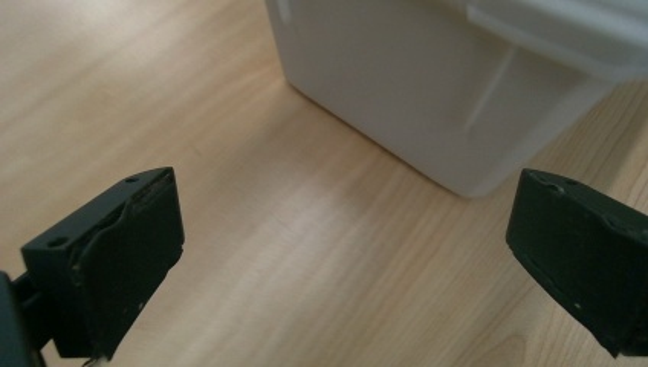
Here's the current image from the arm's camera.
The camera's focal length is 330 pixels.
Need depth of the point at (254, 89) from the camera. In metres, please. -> I'd say 0.239 metres.
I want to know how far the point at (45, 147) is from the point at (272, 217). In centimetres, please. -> It comes to 16.8 centimetres.
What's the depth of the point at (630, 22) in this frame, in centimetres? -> Depth: 8.2 centimetres.
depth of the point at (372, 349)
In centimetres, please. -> About 16.9 centimetres from the camera.
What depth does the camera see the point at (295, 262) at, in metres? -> It's about 0.188 metres away.
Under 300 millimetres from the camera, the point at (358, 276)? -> yes
